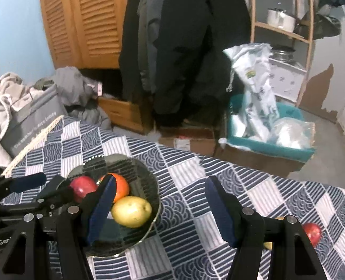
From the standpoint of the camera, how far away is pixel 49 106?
1.645ft

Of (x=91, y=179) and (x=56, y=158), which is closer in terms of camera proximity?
(x=91, y=179)

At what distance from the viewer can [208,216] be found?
295 millimetres

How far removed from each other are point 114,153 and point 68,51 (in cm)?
84.3

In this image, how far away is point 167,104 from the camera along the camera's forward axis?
610 mm

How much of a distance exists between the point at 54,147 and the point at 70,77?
18.75 inches

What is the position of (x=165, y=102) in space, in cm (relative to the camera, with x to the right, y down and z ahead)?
(-2.5, -13.9, 60.6)

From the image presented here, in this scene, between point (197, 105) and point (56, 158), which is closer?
point (56, 158)

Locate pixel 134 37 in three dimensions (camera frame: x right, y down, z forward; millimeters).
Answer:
(-139, -393, 521)

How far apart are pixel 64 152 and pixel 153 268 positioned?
1.375 ft

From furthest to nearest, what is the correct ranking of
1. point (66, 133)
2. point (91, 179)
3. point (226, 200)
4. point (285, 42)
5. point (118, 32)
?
point (285, 42), point (118, 32), point (66, 133), point (91, 179), point (226, 200)

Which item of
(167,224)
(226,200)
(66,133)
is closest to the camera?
(226,200)

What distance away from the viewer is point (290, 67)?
517mm

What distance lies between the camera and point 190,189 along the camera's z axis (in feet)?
1.063

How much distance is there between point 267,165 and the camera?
0.517 metres

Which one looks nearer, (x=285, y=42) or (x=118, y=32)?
(x=118, y=32)

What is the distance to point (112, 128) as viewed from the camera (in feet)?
3.398

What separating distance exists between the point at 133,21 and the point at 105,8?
210 millimetres

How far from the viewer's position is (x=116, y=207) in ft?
0.869

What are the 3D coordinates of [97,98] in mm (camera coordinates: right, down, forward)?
(-478, -263, 946)

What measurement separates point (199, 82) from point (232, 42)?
0.211 metres

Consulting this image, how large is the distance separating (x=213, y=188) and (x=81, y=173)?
0.385 m

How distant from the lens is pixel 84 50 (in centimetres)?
72.5
